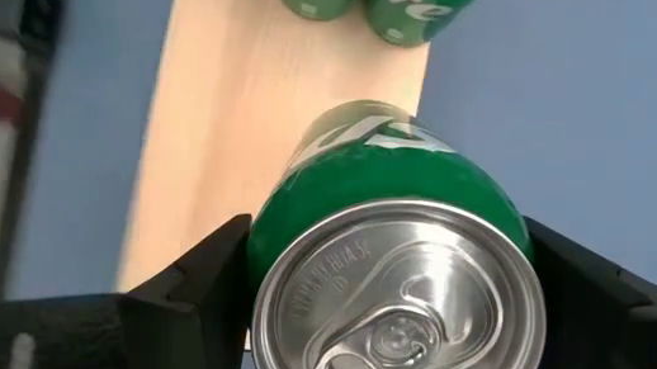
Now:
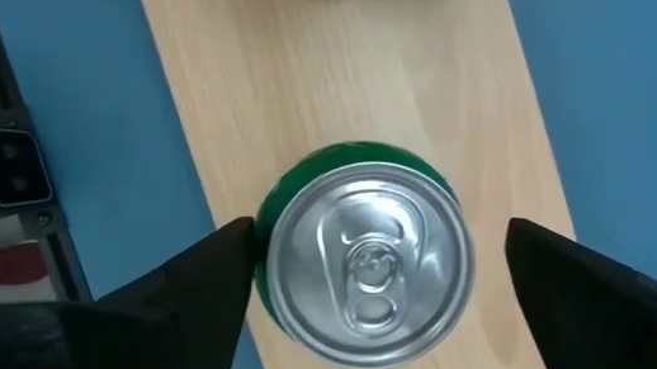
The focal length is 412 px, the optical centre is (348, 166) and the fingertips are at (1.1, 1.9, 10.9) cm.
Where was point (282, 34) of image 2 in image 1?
[260, 25]
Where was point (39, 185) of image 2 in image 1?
[49, 36]
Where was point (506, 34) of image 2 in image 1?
[409, 105]
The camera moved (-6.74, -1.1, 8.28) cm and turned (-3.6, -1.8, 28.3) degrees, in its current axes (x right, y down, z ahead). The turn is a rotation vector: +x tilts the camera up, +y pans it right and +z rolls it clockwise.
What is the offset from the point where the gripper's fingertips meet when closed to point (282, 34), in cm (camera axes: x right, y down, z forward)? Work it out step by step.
Same point in image 1: (260, 25)
Lens distortion: small
Without the rotation = (260, 25) rotated by (3.6, 1.8, -28.3) degrees = (208, 55)
Shift in x = 208 - 282 = -74 px
Pixels from centre = 208 - 348 = -140 px
Depth = (focal length * move right - pixels from centre * move ahead) / shift = (412 * (-6.74) - (-140) * 8.28) / (-74) = (-2776.88 - (-1159.2)) / (-74) = -1617.68 / (-74) = 21.9 cm
Right of the camera = (x - centre x) * depth / focal length = (282 - 348) * 21.9 / 412 = -3.5 cm
Down from the camera = (y - centre y) * depth / focal length = (34 - 166) * 21.9 / 412 = -7.0 cm
From the fingertips = (right, down, depth) - fingertips = (-3.5, -7.0, 21.9) - (1.1, 1.9, 10.9) = (-4.6, -8.9, 11.0) cm
Would the fingertips close on that exact spot? no
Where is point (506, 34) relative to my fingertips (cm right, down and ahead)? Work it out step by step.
Same point in image 1: (409, 105)
Lens distortion: small
Without the rotation = (409, 105) rotated by (3.6, 1.8, -28.3) degrees = (379, 54)
Shift in x = 379 - 506 = -127 px
Pixels from centre = 379 - 348 = 31 px
Depth = (focal length * move right - pixels from centre * move ahead) / shift = (412 * (-6.74) - 31 * 8.28) / (-127) = (-2776.88 - 256.68) / (-127) = -3033.56 / (-127) = 23.9 cm
Right of the camera = (x - centre x) * depth / focal length = (506 - 348) * 23.9 / 412 = 9.2 cm
Down from the camera = (y - centre y) * depth / focal length = (34 - 166) * 23.9 / 412 = -7.7 cm
From the fingertips = (right, down, depth) - fingertips = (9.2, -7.7, 23.9) - (1.1, 1.9, 10.9) = (8.1, -9.6, 13.0) cm
Would the fingertips close on that exact spot? no
